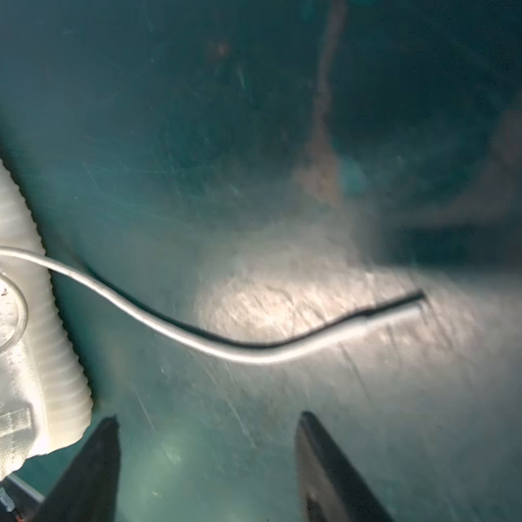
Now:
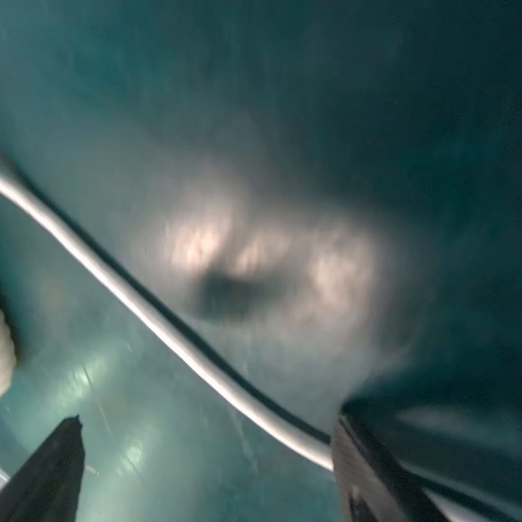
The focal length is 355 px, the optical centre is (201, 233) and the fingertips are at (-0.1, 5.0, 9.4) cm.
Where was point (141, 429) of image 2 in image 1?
[176, 435]
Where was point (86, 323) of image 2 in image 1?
[134, 361]
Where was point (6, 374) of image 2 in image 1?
[86, 412]
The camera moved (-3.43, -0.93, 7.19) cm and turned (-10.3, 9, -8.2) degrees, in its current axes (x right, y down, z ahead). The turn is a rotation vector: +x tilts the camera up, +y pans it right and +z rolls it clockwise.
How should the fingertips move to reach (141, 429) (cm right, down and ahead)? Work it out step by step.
Match in image 1: (176, 435)
Lens distortion: small
Corrected for the turn = (176, 435) rotated by (10.3, -9, 8.2) degrees = (100, 353)
Disparity in y = 353 - 429 = -76 px
Pixels from centre = 353 - 233 = 120 px
Depth = (focal length * move down - pixels from centre * move ahead) / disparity = (355 * (-0.93) - 120 * 7.19) / (-76) = (-330.15 - 862.8) / (-76) = -1192.95 / (-76) = 15.7 cm
Right of the camera ≈ -2.7 cm
Down from the camera ≈ 8.2 cm
From the fingertips = (right, down, depth) - fingertips = (-2.7, 8.2, 15.7) - (-0.1, 5.0, 9.4) = (-2.6, 3.2, 6.3) cm
Would closing now pinch that exact spot? no
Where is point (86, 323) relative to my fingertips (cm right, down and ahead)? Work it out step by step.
Match in image 1: (134, 361)
Lens distortion: small, but non-square pixels can throw off triangulation
Estimated depth ≈ 14.0 cm
Right of the camera ≈ -4.6 cm
Down from the camera ≈ 3.3 cm
From the fingertips = (right, down, depth) - fingertips = (-4.6, 3.3, 14.0) - (-0.1, 5.0, 9.4) = (-4.5, -1.7, 4.6) cm
Would closing now pinch that exact spot? no
